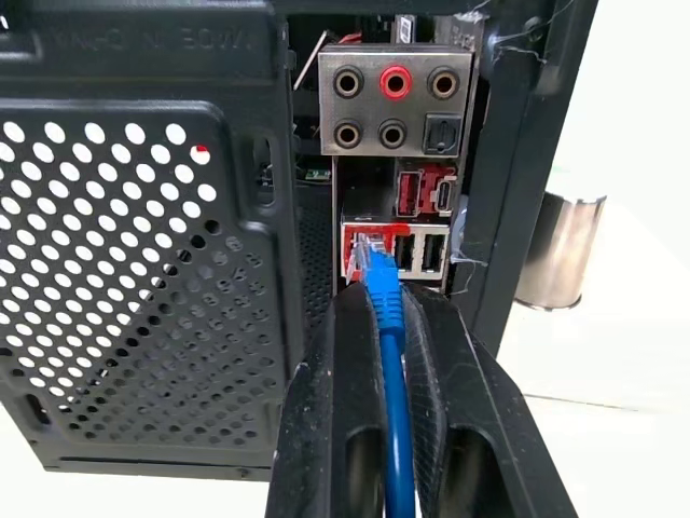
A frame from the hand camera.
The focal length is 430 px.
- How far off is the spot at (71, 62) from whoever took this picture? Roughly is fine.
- roughly 4 in
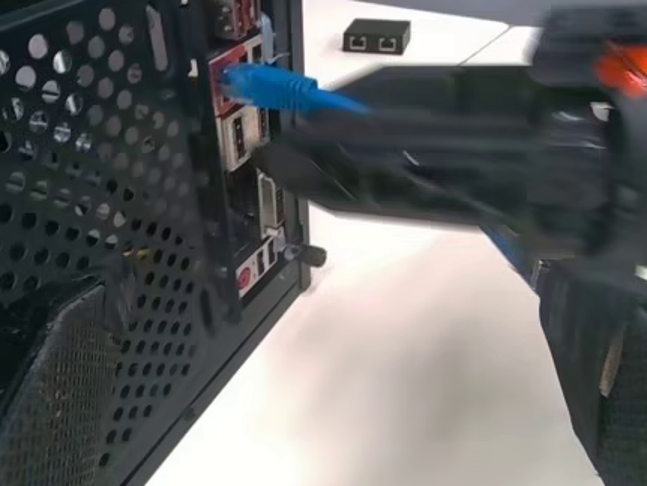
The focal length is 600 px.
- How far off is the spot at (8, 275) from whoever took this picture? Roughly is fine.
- roughly 5 in
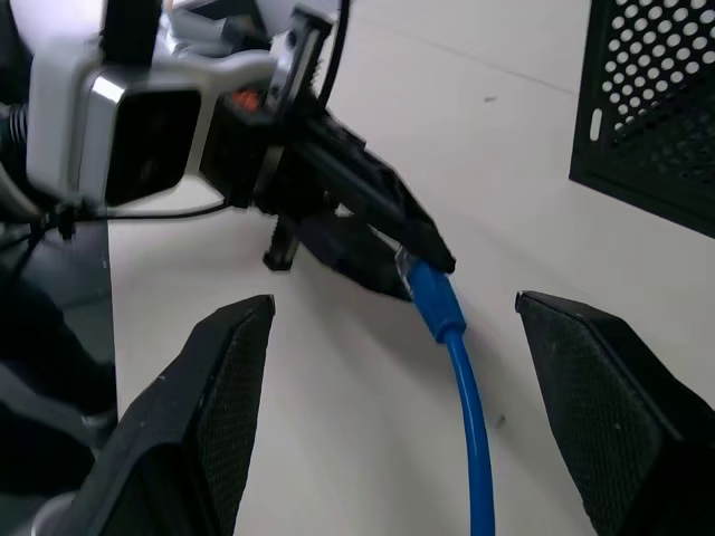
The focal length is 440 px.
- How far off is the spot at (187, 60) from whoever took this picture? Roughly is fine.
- roughly 6 in
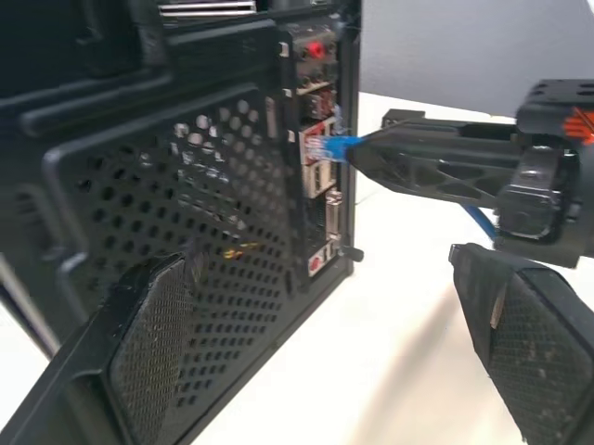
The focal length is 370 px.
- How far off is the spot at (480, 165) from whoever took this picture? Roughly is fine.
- roughly 5 in
